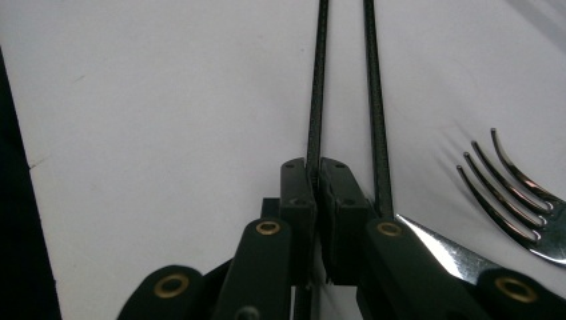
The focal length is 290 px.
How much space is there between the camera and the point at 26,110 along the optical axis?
0.444 feet

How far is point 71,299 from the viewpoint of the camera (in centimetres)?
10.4

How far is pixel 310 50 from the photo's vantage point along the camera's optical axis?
0.450 feet

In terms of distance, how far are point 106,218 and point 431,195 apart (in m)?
0.126

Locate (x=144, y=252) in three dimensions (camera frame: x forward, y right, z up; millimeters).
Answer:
(108, -52, -35)

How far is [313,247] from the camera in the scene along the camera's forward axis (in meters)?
0.078

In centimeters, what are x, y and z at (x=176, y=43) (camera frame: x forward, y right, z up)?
(14.4, -5.3, 5.8)

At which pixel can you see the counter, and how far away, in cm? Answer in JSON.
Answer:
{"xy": [167, 100], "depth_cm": 13.2}

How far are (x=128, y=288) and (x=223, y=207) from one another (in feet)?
0.144

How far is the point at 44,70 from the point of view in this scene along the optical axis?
144 millimetres

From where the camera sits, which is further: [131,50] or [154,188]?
[131,50]

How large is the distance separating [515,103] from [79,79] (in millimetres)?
198

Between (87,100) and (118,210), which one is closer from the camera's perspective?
(118,210)

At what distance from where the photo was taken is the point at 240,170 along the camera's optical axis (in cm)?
11.8

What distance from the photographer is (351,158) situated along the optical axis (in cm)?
11.6

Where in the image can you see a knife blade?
[441, 251]

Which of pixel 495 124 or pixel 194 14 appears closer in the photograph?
pixel 495 124

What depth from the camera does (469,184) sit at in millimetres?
108

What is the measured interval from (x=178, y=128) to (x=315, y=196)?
0.070 meters
